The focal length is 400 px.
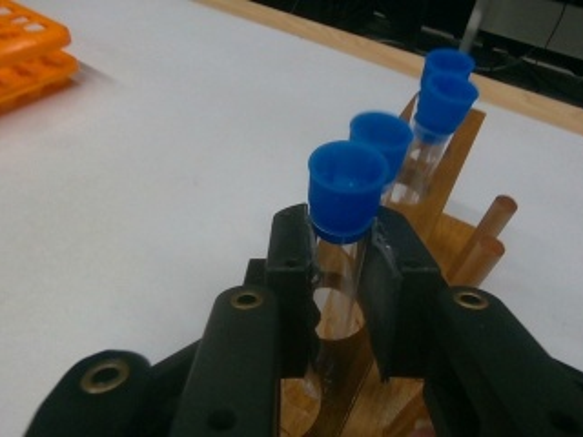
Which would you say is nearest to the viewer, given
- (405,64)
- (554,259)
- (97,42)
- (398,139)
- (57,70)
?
(398,139)

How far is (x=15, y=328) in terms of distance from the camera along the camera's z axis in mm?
190

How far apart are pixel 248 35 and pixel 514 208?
36.0 cm

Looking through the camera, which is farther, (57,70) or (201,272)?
(57,70)

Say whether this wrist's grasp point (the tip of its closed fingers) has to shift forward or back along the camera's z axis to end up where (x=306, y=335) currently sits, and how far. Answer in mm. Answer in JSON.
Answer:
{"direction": "back", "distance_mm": 34}

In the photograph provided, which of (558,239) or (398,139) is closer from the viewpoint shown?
(398,139)

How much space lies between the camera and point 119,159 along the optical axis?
279 millimetres

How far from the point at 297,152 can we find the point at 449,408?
0.245m

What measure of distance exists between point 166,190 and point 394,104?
212 millimetres

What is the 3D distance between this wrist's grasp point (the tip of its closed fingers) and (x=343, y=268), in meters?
0.028

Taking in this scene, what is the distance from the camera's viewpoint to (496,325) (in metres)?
0.062

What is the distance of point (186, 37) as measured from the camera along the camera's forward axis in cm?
42.1

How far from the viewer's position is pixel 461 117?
0.122 metres

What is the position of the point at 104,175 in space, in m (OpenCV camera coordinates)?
(-0.125, -0.029, 0.266)

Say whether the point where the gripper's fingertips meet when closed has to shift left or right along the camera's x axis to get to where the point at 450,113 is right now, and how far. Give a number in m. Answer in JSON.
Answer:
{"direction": "right", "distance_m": 0.038}

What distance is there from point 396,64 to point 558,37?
134.0 cm

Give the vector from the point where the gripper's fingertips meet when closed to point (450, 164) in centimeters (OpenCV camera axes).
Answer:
(5.4, -2.8, 4.5)

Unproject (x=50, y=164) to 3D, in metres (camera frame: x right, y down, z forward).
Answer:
(-0.165, -0.037, 0.271)

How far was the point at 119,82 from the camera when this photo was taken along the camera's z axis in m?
0.350

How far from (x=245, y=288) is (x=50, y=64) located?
1.103 ft

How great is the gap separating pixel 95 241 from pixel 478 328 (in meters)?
0.219

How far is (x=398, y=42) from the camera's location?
1883mm

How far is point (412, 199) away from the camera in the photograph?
0.465ft

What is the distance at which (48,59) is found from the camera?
0.317 meters

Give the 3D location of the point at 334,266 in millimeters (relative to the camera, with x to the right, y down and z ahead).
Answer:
(9, 10, 84)

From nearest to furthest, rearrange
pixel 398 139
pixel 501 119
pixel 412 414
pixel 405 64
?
pixel 398 139 → pixel 412 414 → pixel 501 119 → pixel 405 64

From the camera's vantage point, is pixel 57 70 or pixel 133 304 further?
pixel 57 70
